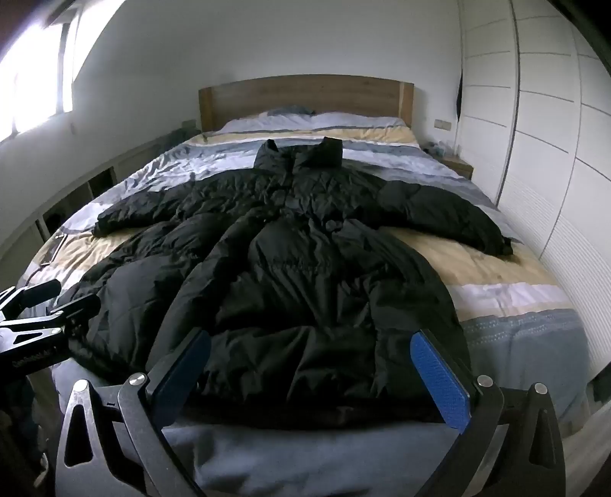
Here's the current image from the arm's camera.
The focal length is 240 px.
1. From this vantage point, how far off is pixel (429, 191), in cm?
I'd estimate 47.2 centimeters.
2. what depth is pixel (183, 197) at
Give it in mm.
About 523 millimeters.
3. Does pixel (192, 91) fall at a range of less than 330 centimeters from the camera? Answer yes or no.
Yes
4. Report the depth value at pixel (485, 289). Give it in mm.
The camera is 318 millimeters from pixel (485, 289).
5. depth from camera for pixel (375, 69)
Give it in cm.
About 140.1 centimeters from the camera.
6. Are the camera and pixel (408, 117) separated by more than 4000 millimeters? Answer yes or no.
No
